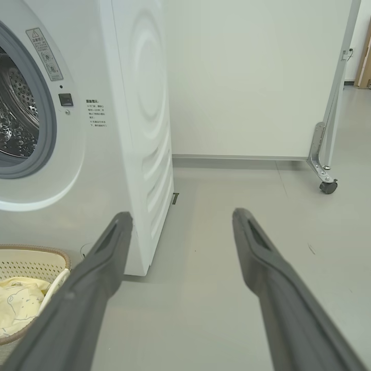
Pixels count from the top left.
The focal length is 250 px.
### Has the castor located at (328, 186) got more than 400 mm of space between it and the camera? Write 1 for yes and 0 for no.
1

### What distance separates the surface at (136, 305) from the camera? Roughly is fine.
62 cm

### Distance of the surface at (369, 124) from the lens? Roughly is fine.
168 cm

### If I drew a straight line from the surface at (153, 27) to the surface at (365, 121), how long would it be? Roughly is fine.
174 cm

